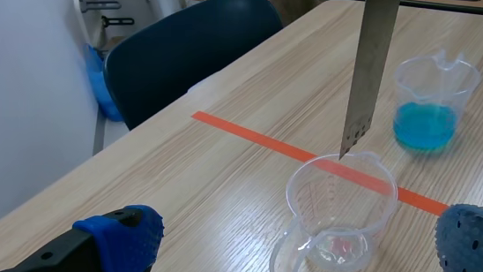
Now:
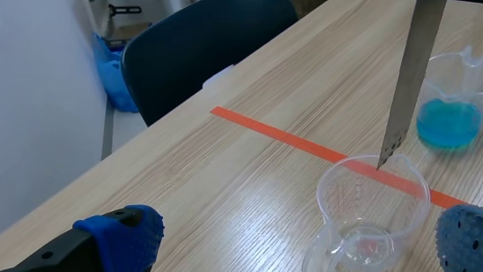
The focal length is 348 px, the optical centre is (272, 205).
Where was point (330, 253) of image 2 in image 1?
[298, 249]
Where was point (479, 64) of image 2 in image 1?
[453, 67]
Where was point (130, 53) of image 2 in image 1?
[113, 59]
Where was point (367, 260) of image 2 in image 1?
[340, 259]
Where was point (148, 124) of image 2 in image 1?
[130, 129]
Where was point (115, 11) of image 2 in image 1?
[107, 23]
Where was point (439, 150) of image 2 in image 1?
[415, 152]
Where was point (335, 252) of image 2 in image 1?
[302, 248]
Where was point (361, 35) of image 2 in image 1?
[343, 42]
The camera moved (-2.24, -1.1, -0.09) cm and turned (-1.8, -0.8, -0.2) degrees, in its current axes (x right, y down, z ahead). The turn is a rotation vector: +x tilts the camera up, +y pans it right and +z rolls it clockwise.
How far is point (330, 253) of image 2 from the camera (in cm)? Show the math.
Same point in image 1: (298, 249)
Lens distortion: small
With the camera's turn undone = (298, 249) rotated by (1.8, 0.8, 0.2) degrees = (303, 238)
Shift in x = 303 − 330 = -27 px
Pixels from centre = 303 − 272 = 31 px
Depth = (focal length × move right − pixels from centre × move ahead) / shift = (348 × (-2.24) − 31 × (-0.09)) / (-27) = (-779.52 − (-2.79)) / (-27) = -776.73 / (-27) = 28.8 cm
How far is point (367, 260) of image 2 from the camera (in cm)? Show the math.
Same point in image 1: (340, 259)
Lens distortion: small
With the camera's turn undone = (340, 259) rotated by (1.8, 0.8, 0.2) degrees = (345, 248)
Shift in x = 345 − 367 = -22 px
Pixels from centre = 345 − 272 = 73 px
Depth = (focal length × move right − pixels from centre × move ahead) / shift = (348 × (-2.24) − 73 × (-0.09)) / (-22) = (-779.52 − (-6.57)) / (-22) = -772.95 / (-22) = 35.1 cm
